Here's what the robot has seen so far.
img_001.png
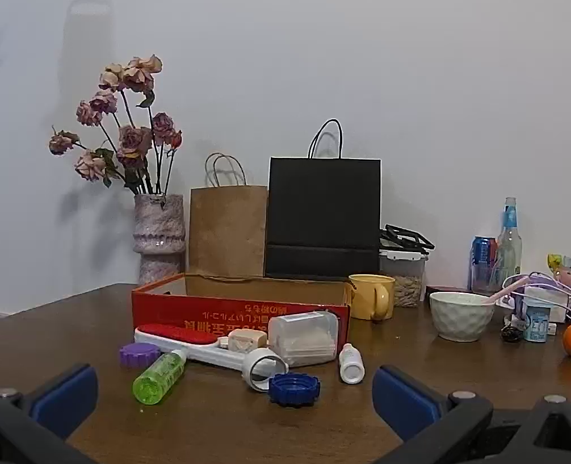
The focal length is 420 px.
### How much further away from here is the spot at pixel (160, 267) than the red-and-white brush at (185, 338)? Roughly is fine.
478 mm

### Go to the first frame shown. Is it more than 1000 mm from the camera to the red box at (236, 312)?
no

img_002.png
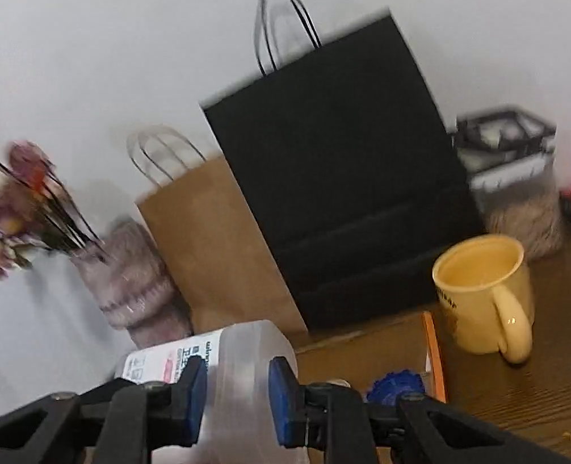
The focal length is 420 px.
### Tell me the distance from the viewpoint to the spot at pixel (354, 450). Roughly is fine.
68 mm

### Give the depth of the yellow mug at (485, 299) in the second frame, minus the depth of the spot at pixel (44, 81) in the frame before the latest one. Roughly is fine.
-831 mm

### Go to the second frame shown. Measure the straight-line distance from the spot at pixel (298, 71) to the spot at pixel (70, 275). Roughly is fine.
650 mm

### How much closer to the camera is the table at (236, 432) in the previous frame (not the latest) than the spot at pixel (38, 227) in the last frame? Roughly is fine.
207 mm

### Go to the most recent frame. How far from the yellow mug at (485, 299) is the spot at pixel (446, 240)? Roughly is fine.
132 mm

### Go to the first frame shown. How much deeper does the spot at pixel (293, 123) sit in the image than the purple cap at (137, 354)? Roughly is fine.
565 mm

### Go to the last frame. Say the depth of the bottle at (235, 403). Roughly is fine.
141 mm

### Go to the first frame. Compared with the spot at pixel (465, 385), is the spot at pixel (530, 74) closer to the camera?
no

